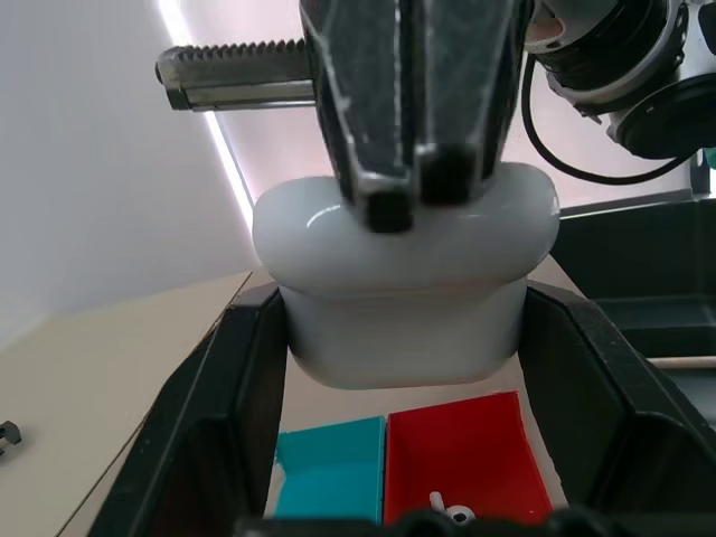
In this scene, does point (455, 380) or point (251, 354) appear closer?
point (251, 354)

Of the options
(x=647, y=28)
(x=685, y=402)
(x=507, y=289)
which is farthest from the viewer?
(x=647, y=28)

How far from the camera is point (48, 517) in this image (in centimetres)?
29.7

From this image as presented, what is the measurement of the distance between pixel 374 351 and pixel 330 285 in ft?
0.070

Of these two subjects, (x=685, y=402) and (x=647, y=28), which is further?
(x=647, y=28)

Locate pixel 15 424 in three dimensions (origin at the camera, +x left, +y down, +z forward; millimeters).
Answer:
(342, 153, 429)

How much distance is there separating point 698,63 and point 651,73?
0.026 m

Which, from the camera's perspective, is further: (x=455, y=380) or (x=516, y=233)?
(x=455, y=380)

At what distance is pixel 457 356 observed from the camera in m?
0.087

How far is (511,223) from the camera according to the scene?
0.067 m

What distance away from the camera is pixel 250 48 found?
0.098 metres

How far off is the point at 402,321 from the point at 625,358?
0.122ft

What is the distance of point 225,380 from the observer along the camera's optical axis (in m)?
0.063

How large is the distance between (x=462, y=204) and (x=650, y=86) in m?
0.230

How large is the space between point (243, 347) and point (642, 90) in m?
0.253

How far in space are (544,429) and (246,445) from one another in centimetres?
5.4

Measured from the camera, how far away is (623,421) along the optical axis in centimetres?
5.9

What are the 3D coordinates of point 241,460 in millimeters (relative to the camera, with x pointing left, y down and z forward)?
(17, 27, 63)

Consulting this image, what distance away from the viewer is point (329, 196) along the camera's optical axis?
0.071 metres

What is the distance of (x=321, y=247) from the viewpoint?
7.0cm

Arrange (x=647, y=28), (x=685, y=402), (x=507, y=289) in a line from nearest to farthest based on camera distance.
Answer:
(x=685, y=402), (x=507, y=289), (x=647, y=28)

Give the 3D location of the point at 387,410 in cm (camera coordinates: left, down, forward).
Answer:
(-1.9, 9.4, 29.6)

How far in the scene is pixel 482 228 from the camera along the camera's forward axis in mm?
67
